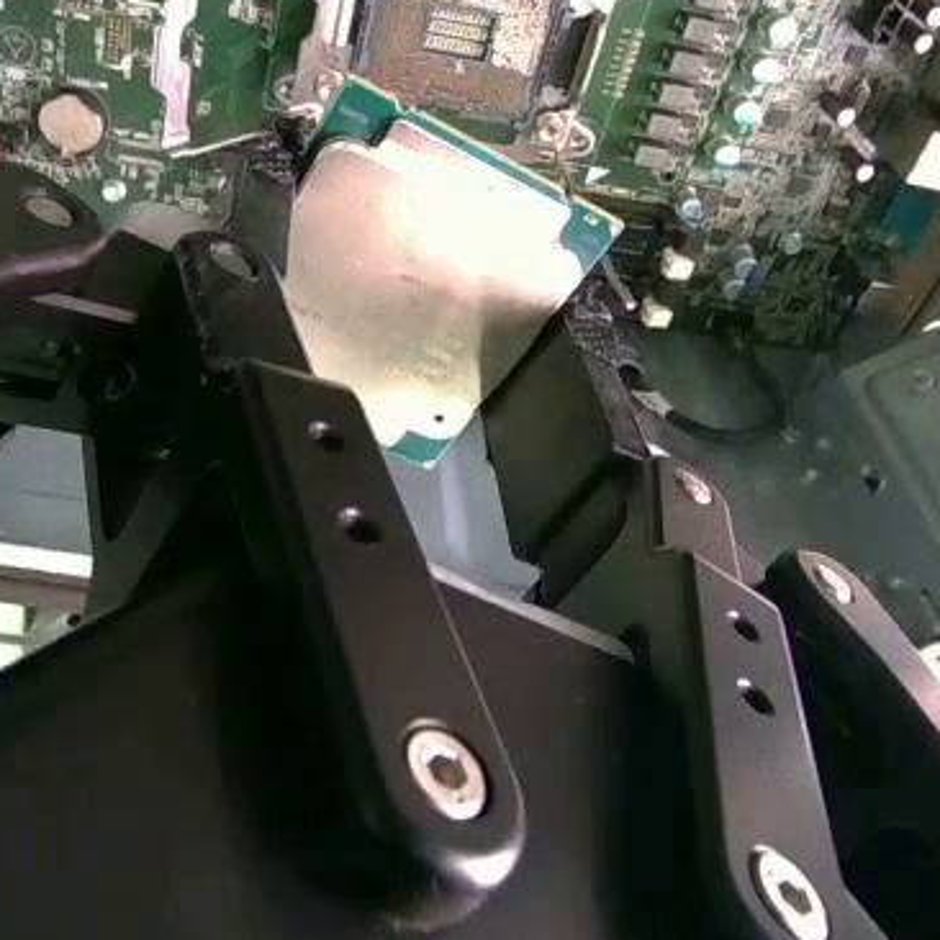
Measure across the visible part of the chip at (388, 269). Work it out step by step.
Physical span ≈ 4.1 cm
Edges: (291, 215), (528, 349)
Span in pixels = √((528 - 291)² + (349 - 215)²) = 272 px
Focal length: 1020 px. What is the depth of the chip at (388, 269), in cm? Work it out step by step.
Depth = focal length · physical span / span in pixels = 1020 · 4.1 / 272 = 15.4 cm
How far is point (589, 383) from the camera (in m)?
0.137
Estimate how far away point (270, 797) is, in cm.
6.4
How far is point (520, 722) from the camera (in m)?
0.079
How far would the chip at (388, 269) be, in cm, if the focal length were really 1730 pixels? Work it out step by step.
Depth = focal length · physical span / span in pixels = 1730 · 4.1 / 272 = 26.1 cm
